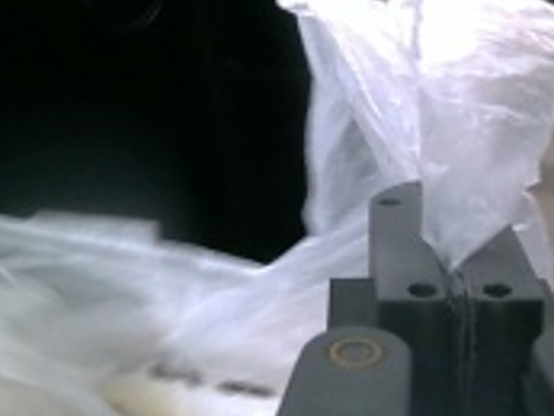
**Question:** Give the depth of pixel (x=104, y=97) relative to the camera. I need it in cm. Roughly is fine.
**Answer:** 156

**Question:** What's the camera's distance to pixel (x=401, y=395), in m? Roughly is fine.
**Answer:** 0.07

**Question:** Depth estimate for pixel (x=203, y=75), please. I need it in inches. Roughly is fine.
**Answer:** 64

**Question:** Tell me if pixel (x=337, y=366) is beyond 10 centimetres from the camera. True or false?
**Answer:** false

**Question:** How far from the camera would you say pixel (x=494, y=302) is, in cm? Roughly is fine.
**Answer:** 8

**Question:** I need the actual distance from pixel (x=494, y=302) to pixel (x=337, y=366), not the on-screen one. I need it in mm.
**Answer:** 23

